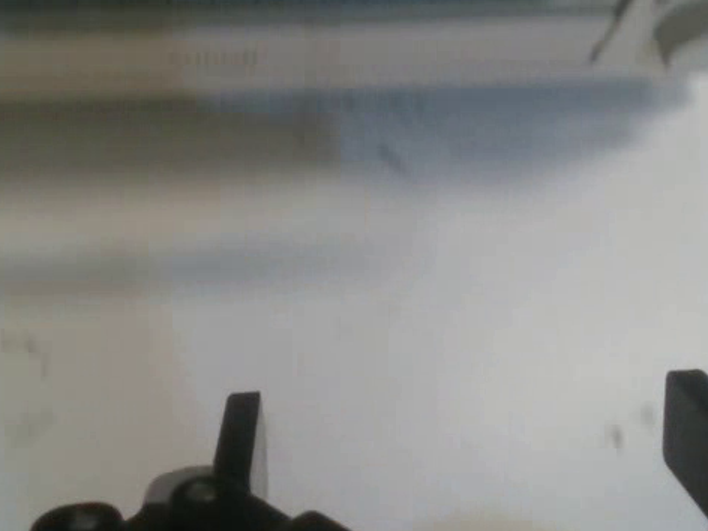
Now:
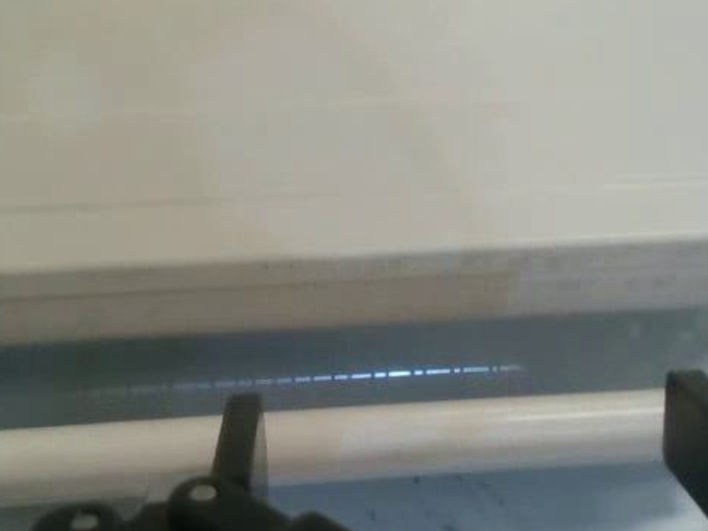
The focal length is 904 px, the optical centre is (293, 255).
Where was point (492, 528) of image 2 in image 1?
[430, 150]
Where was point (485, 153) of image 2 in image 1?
out of view
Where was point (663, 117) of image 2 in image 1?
out of view
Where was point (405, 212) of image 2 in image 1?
out of view
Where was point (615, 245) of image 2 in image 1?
out of view
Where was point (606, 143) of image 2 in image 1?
out of view
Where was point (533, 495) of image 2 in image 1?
[477, 120]
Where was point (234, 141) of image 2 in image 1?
out of view
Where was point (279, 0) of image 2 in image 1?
out of view
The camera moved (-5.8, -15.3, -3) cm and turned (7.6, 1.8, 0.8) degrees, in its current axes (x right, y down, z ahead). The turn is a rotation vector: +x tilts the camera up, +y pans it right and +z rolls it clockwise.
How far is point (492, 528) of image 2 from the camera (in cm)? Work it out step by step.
Same point in image 1: (430, 150)
Lens distortion: small
Without the rotation = (430, 150) rotated by (-7.6, -1.8, -0.8) degrees = (400, 269)
Parallax in y = 269 - 528 = -259 px
Pixels from centre = 269 - 255 = 14 px
Depth = (focal length * move down - pixels from centre * move ahead) / parallax = (904 * (-15.3) - 14 * (-3)) / (-259) = (-13831.2 - (-42)) / (-259) = -13789.2 / (-259) = 53.2 cm
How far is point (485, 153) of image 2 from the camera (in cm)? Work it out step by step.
Same point in image 1: out of view, so can't triangulate
Depth by eye ≈ 28.1 cm
